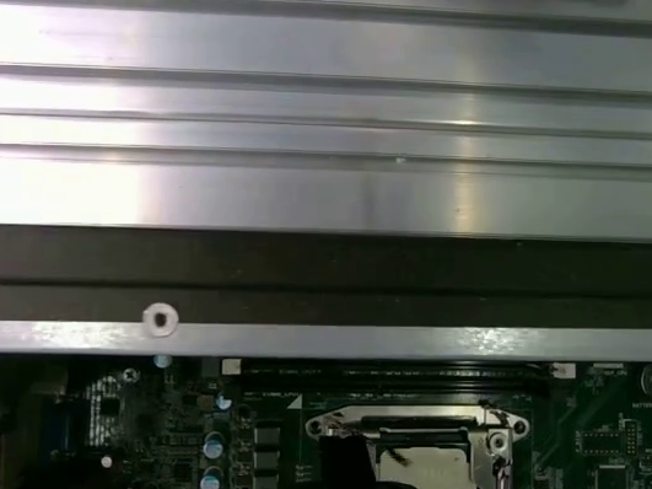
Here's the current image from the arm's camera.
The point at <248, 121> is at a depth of 25 cm.
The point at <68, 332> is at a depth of 7 cm.
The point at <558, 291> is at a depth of 8 cm.
